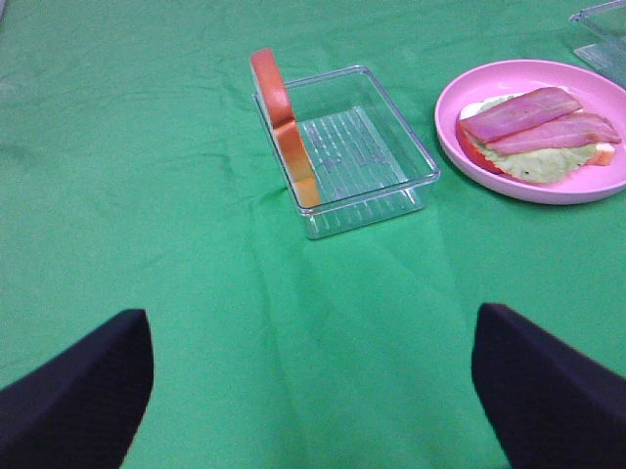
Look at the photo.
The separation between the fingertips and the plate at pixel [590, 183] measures 0.44 metres.
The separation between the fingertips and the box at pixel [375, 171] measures 0.39 metres.
